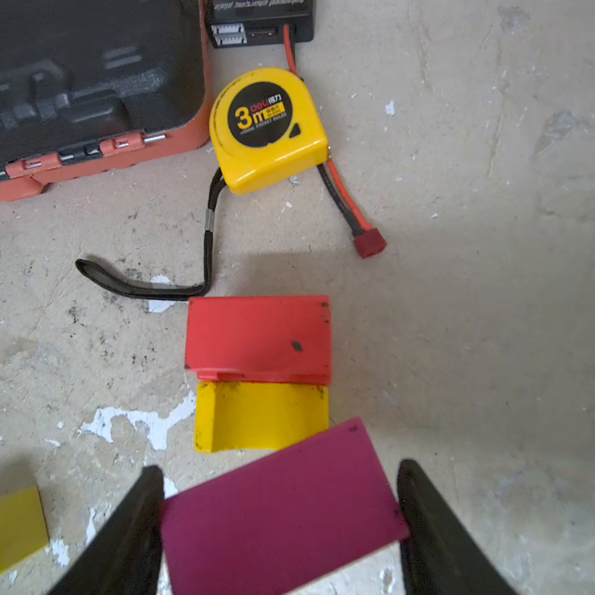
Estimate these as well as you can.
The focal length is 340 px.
If you stood where the camera is, facing the same way, which way, left or right, would you turn your head to look straight at the yellow block at column 1, row 534?
left
If a vertical crop line were drawn between the tape measure at column 268, row 137 and the yellow block at column 1, row 534, which side, left or right, should you keep to retain the yellow block at column 1, row 534?
left
